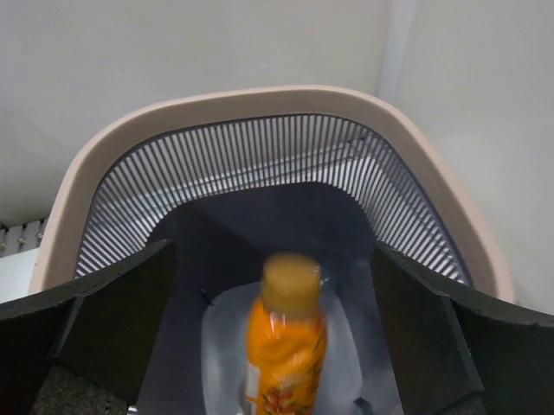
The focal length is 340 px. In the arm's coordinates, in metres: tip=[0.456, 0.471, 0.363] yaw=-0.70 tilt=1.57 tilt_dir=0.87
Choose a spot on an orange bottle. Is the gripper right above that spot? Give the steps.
Orange bottle: at (287, 335)
Going straight down, the gripper lands at: (279, 360)
Error right in the image ≈ 0.008 m
Error up in the image ≈ 0.016 m
Image right, in the arm's axes = (cos(yaw), sin(yaw)) = (cos(-0.70), sin(-0.70)) = (0.765, -0.644)
Image up, in the arm's axes = (-sin(yaw), cos(yaw)) = (0.644, 0.765)
Move = error right × image right + error up × image up = 0.008 × (0.765, -0.644) + 0.016 × (0.644, 0.765) = (0.016, 0.007) m
New position = tip + move = (0.456, 0.471) + (0.016, 0.007) = (0.472, 0.478) m
Distance to move = √(0.016² + 0.007²) = 0.017 m
Lined up (within 0.02 m)? 0.017 < 0.02, so yes
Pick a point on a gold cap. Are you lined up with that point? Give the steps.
Gold cap: at (291, 274)
Going straight down, the gripper lands at: (279, 360)
Error right in the image ≈ 0.010 m
Error up in the image ≈ 0.052 m
Image right, in the arm's axes = (cos(yaw), sin(yaw)) = (cos(-0.70), sin(-0.70)) = (0.765, -0.644)
Image up, in the arm's axes = (-sin(yaw), cos(yaw)) = (0.644, 0.765)
Move = error right × image right + error up × image up = 0.010 × (0.765, -0.644) + 0.052 × (0.644, 0.765) = (0.041, 0.033) m
New position = tip + move = (0.456, 0.471) + (0.041, 0.033) = (0.497, 0.504) m
Distance to move = √(0.041² + 0.033²) = 0.053 m
Lined up (within 0.02 m)? 0.053 ≥ 0.02, so no
